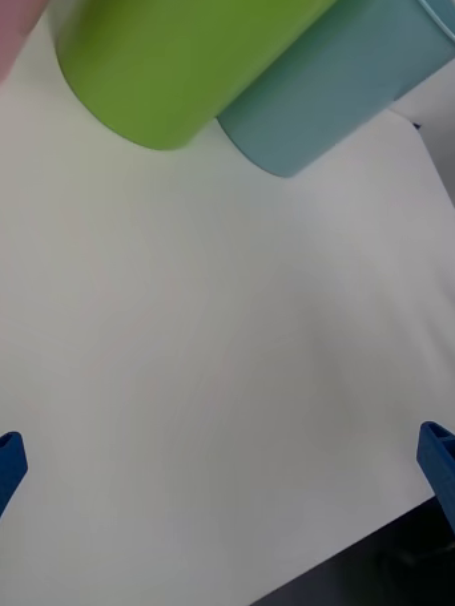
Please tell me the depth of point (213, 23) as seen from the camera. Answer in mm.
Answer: Point (213, 23) has a depth from the camera of 361 mm.
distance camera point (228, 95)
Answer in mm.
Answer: Relative to the camera, point (228, 95) sits at a depth of 433 mm.
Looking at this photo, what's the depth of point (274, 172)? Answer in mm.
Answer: The camera sees point (274, 172) at a depth of 584 mm.
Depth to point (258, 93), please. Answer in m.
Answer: Point (258, 93) is at a depth of 0.515 m.
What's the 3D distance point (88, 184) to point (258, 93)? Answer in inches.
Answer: Measured point to point, point (88, 184) and point (258, 93) are 8.5 in apart.
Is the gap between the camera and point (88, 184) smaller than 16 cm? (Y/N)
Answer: N.
